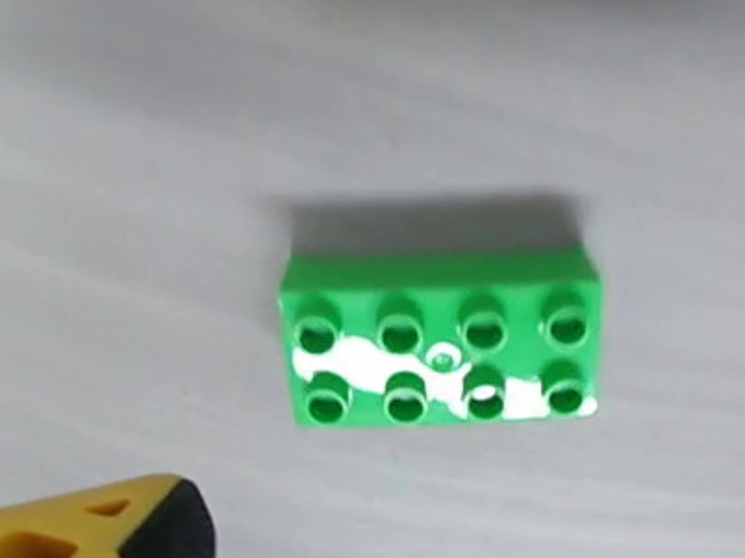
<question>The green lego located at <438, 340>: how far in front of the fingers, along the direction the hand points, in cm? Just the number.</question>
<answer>5.9</answer>
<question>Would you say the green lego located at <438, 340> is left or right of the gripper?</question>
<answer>left</answer>
